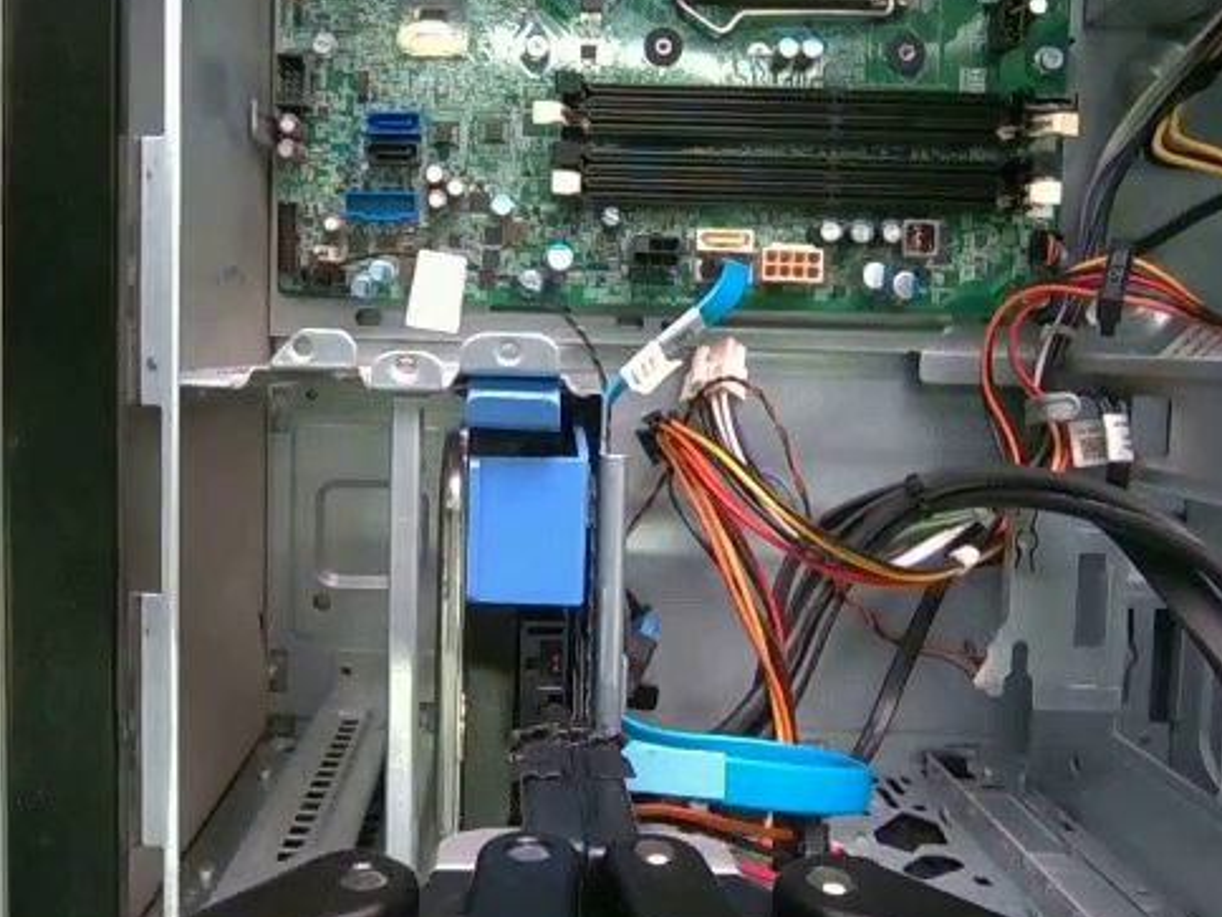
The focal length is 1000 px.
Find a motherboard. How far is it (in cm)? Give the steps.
Pixel: (619, 34)
Edges: (278, 32), (1068, 50)
Span in pixels = sqrt((1068 - 278)^2 + (50 - 32)^2) = 790 px
Actual span: about 24.9 cm
Depth = focal length * actual span / span in pixels = 1000 * 24.9 / 790 = 31.5 cm
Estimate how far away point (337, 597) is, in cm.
34.0
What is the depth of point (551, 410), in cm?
17.4
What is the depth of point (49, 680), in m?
0.166
